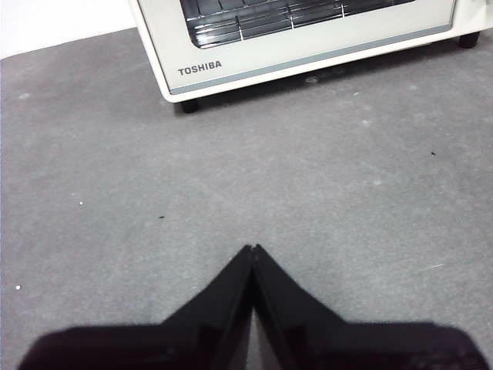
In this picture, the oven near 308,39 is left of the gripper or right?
right

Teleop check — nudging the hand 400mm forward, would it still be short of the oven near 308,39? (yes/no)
No

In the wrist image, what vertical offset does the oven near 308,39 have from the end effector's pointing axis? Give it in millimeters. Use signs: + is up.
+84

